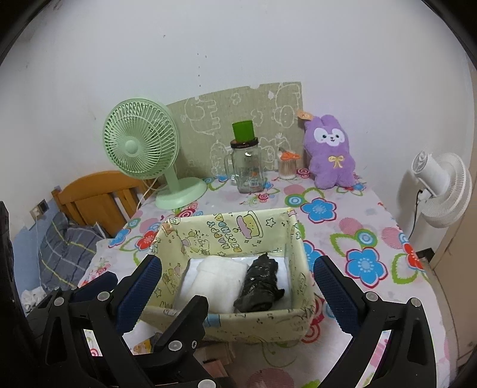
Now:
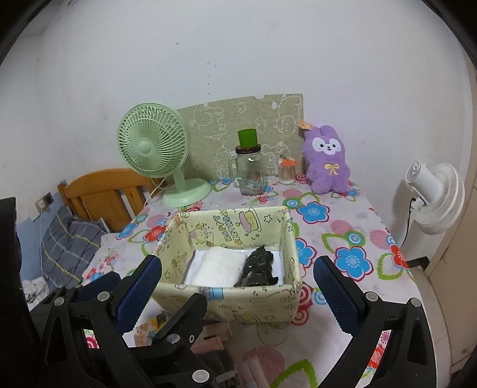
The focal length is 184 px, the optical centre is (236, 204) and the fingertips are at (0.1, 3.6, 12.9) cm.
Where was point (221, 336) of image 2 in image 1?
[222, 359]
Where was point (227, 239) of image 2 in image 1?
[224, 247]
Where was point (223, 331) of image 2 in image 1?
[224, 353]
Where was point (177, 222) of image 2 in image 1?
[166, 231]
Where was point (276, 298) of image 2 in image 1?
[285, 324]
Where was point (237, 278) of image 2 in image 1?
[238, 293]
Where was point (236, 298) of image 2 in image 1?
[236, 326]
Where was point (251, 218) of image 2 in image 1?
[251, 222]
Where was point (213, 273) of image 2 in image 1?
[210, 287]
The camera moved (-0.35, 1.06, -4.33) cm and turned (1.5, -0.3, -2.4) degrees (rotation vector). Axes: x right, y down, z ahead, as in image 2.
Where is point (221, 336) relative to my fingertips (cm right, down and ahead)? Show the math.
Match in image 1: (222, 359)
Lens distortion: too large to triangulate
Estimated depth ≈ 20.0 cm
Right of the camera ≈ -2.1 cm
Down from the camera ≈ 17.6 cm
From the fingertips = (right, down, depth) - fingertips = (-2.1, 17.6, 20.0) - (0.1, 3.6, 12.9) = (-2.2, 14.0, 7.1) cm
Between the fingers? no
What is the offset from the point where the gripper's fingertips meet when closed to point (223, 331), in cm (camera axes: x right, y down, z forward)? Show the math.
Match in image 1: (224, 353)
Lens distortion: too large to triangulate
Estimated depth ≈ 20.5 cm
Right of the camera ≈ -1.9 cm
Down from the camera ≈ 17.1 cm
From the fingertips = (right, down, depth) - fingertips = (-1.9, 17.1, 20.5) - (0.1, 3.6, 12.9) = (-2.0, 13.5, 7.6) cm
Between the fingers? no
